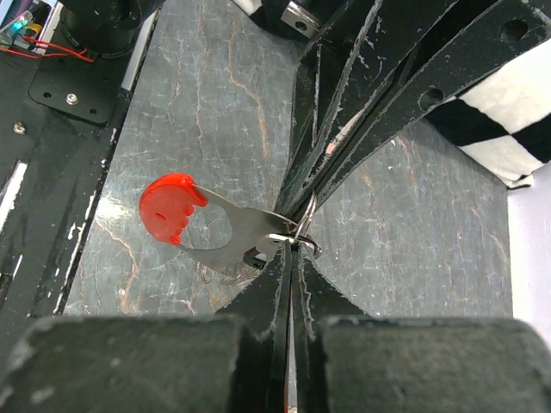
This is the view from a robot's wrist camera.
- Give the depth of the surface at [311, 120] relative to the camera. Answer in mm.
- The distance between the lens and the surface at [311, 120] is 168 mm.
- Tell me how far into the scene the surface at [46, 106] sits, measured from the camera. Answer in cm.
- The surface at [46, 106] has a depth from the camera of 36.3 cm.
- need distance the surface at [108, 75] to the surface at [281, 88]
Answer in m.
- The distance of the surface at [108, 75] from the surface at [281, 88] is about 0.216 m.
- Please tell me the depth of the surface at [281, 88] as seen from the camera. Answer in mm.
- The distance from the camera to the surface at [281, 88] is 507 mm.
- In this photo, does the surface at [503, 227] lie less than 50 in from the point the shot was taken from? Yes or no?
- yes
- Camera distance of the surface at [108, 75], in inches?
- The camera is separated from the surface at [108, 75] by 15.4 in.
